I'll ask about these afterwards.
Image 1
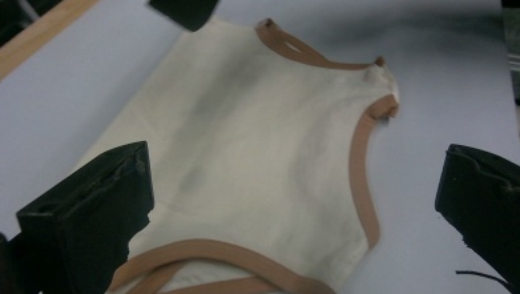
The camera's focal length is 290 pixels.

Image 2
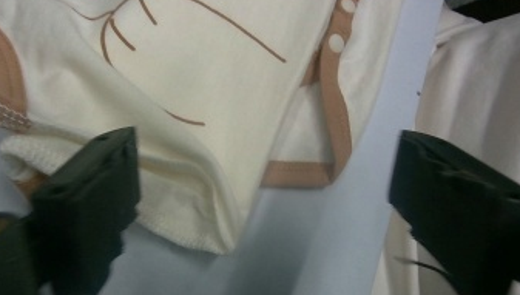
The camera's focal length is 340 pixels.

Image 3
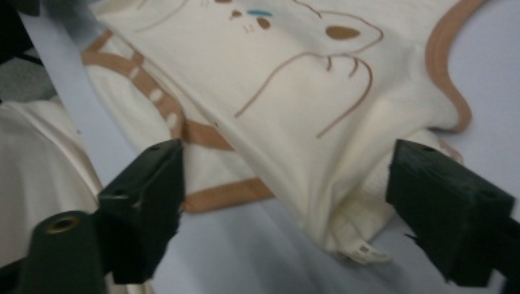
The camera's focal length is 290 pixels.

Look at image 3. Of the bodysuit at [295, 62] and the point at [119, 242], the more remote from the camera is the bodysuit at [295, 62].
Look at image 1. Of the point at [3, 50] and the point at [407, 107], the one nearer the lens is the point at [407, 107].
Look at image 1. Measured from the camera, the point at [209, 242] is 20 cm away.
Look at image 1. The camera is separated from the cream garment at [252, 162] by 23 cm.
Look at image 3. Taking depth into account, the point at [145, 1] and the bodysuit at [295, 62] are 16 cm apart.
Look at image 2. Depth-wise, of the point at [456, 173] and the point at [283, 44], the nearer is the point at [456, 173].
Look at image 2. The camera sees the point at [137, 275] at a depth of 11 cm.
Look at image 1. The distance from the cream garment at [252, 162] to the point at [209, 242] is 7 cm.
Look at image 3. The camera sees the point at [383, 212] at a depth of 12 cm.
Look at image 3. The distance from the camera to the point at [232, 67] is 16 cm.
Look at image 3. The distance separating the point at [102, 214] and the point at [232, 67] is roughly 12 cm.
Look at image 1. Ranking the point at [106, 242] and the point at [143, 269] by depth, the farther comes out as the point at [143, 269].
